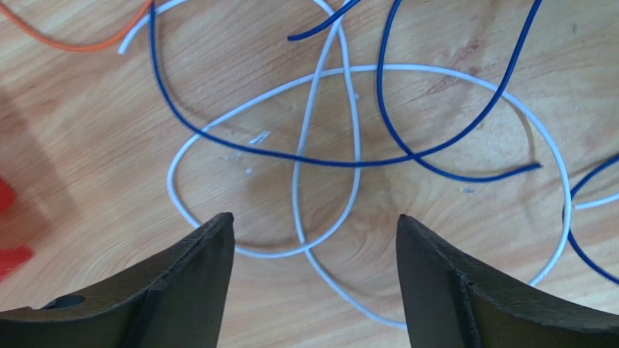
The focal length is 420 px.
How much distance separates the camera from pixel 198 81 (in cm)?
15.1

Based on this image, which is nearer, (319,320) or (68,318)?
(68,318)

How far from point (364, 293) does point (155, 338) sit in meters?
0.106

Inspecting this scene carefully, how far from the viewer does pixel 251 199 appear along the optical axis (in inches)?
6.42

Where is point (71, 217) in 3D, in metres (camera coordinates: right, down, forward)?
(-0.100, 0.018, 0.175)

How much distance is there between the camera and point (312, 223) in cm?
16.3

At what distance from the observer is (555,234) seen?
153mm

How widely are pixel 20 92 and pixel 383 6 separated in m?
0.140

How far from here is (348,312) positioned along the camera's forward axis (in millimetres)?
173

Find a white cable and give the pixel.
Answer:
(306, 250)

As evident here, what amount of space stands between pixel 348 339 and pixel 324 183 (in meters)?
0.071

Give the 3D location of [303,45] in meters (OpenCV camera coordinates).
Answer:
(-0.002, -0.044, 0.143)

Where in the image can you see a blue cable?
(335, 164)

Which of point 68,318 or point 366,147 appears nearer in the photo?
point 68,318

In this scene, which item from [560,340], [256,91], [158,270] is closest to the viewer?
[560,340]

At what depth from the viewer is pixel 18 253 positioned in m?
0.150

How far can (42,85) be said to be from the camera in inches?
6.26

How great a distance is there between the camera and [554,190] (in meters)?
0.148

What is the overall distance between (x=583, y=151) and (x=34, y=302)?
236 mm
